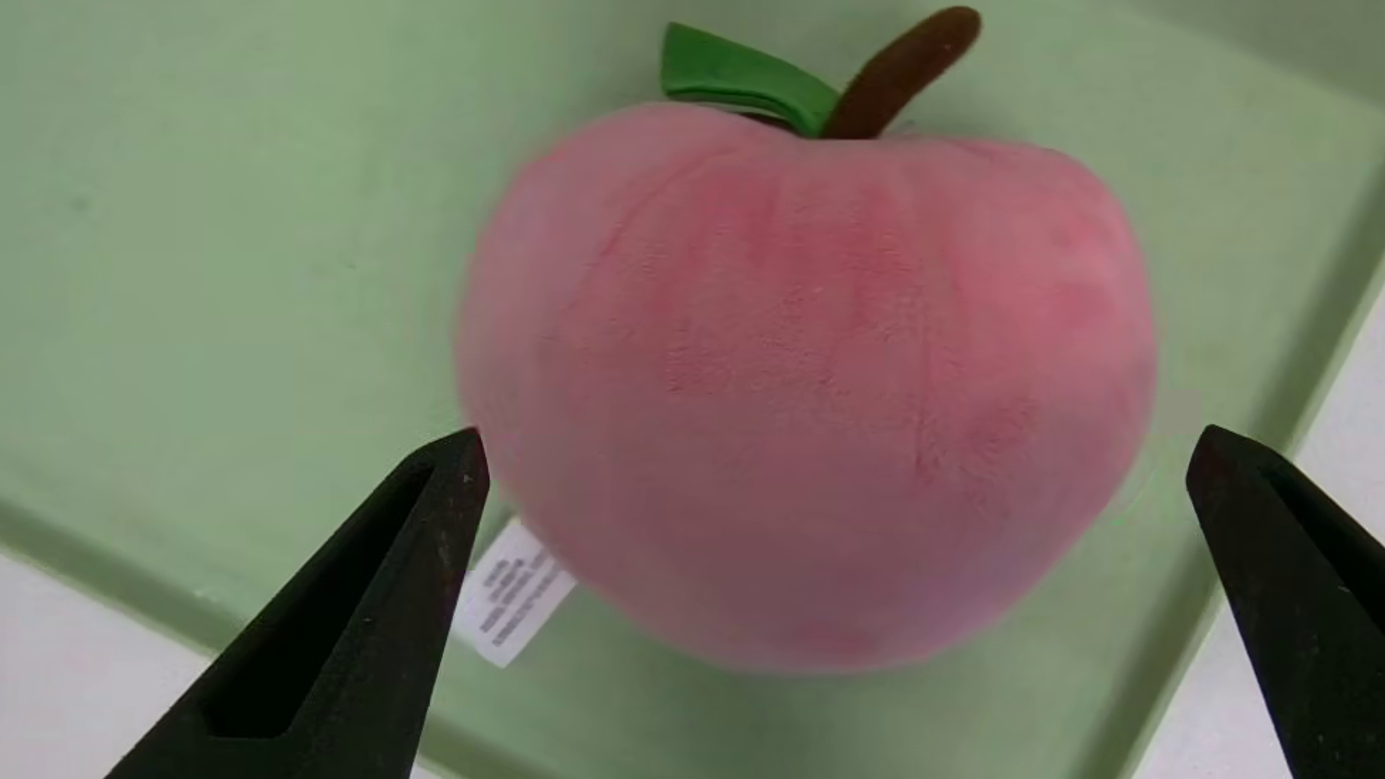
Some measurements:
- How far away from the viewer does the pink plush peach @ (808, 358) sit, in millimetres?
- 128 millimetres
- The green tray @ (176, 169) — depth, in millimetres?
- 230 millimetres
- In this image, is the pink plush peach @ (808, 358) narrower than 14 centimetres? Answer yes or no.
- yes
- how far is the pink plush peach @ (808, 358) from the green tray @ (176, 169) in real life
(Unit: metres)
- 0.195 metres
